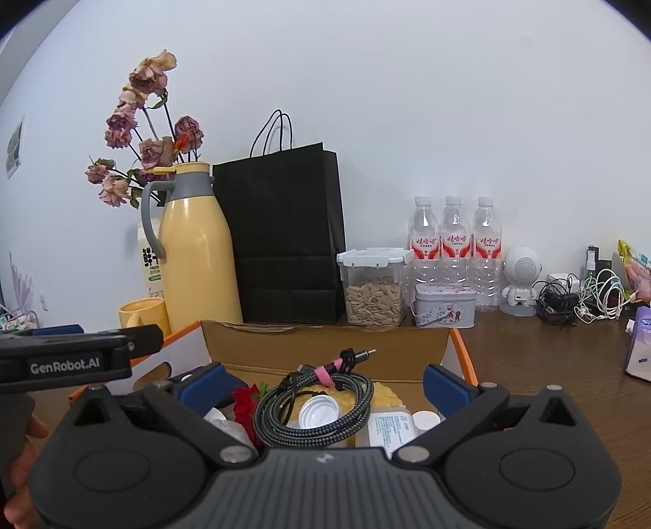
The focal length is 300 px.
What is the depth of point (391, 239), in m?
0.61
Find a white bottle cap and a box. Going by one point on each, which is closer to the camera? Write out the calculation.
White bottle cap: at (320, 410), depth ~ 19.0 cm
Box: at (374, 274), depth ~ 49.9 cm
Compare the depths: 19.0 < 49.9
Answer: white bottle cap
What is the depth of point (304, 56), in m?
0.53
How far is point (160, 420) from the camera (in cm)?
6.9
